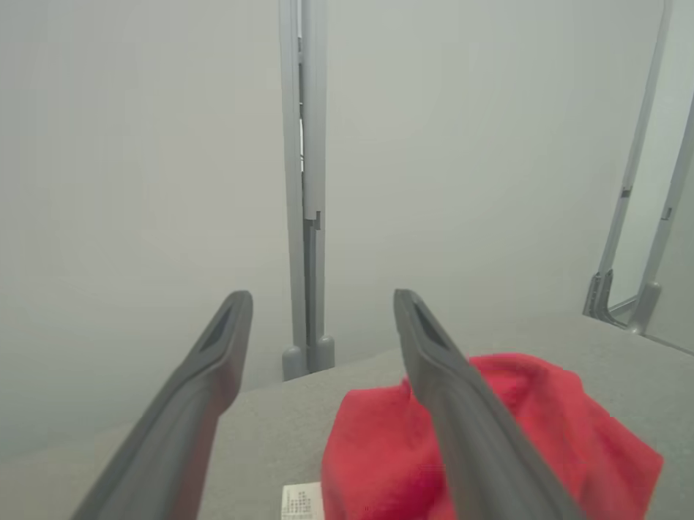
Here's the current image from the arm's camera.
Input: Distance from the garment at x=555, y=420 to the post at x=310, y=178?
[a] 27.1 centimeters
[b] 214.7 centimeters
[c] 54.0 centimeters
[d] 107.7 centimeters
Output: c
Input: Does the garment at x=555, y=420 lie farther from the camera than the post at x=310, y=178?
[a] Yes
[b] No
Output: b
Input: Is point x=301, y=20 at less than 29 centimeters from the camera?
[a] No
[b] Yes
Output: a
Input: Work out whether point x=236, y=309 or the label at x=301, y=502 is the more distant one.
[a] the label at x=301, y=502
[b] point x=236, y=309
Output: a
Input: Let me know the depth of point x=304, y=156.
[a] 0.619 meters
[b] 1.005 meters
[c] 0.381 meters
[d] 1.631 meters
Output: a
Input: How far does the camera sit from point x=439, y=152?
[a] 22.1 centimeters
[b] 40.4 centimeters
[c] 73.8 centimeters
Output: c
